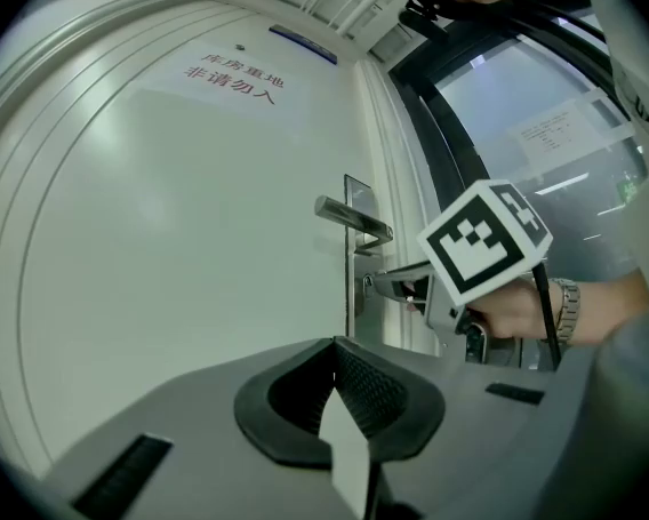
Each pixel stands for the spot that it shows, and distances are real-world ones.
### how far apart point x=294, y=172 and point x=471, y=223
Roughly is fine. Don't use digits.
Nine inches

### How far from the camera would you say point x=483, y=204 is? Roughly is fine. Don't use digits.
Three inches

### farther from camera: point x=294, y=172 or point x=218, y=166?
Point x=294, y=172

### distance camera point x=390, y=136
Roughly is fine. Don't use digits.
Fifteen inches

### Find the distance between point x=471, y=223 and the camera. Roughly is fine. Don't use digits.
Four inches

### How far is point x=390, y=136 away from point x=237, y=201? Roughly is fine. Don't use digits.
Seventeen inches

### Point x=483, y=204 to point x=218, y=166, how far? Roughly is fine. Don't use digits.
Ten inches

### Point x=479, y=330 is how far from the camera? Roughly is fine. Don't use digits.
Four inches

